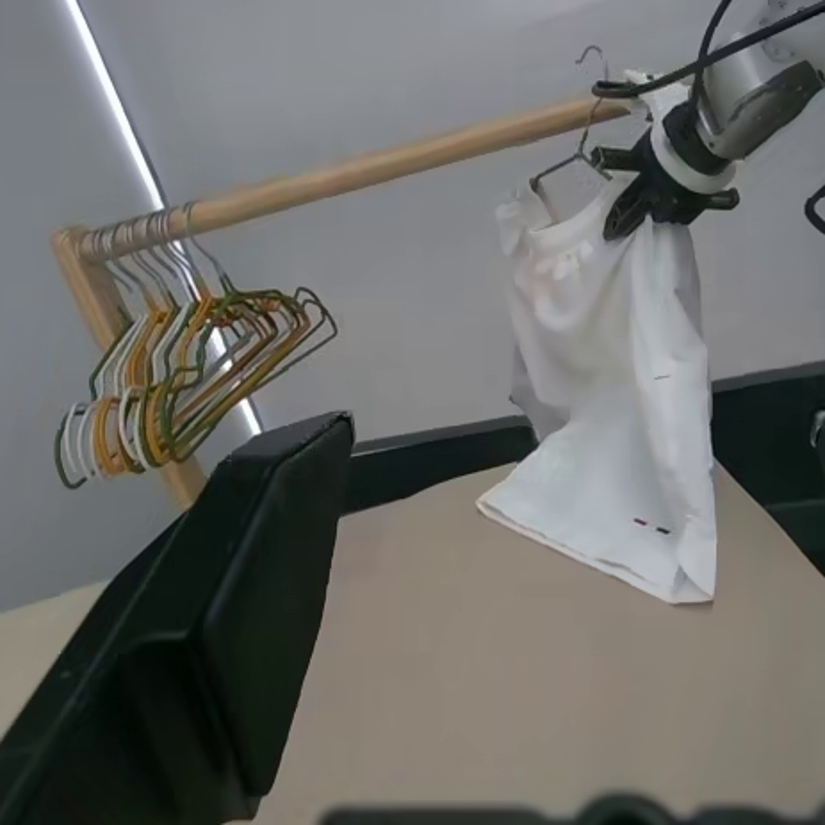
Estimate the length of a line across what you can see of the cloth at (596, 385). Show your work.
True span ≈ 29.2 cm
Edge pixels: (596, 198), (596, 567)
Span in pixels = 567 − 198 = 369 px
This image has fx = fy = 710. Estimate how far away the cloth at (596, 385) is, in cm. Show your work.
Depth = focal length × true span / span in pixels = 710 × 29.2 / 369 = 56.2 cm
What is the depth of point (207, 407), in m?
0.618
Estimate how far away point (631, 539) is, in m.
0.516
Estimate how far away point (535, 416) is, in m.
0.711
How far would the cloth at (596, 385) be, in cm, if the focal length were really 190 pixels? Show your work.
Depth = focal length × true span / span in pixels = 190 × 29.2 / 369 = 15.0 cm
